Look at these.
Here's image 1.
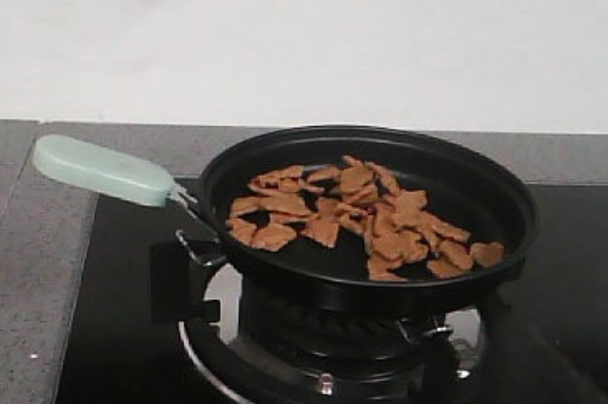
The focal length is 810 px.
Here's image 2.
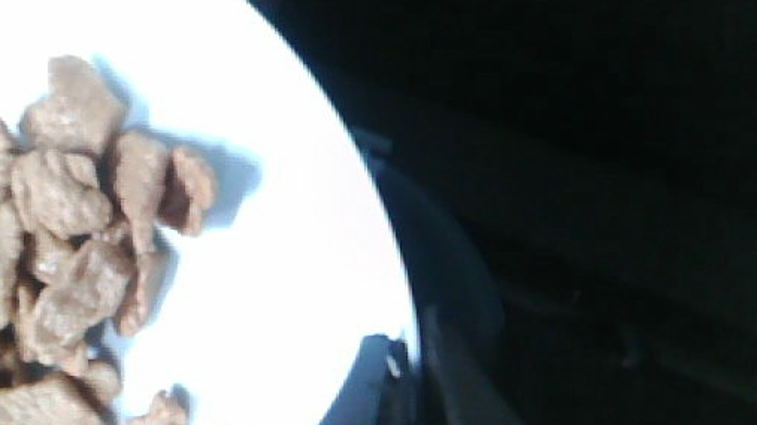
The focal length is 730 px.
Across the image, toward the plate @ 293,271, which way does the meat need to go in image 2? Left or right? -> right
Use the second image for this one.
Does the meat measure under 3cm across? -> yes
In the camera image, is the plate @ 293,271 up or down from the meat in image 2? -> down
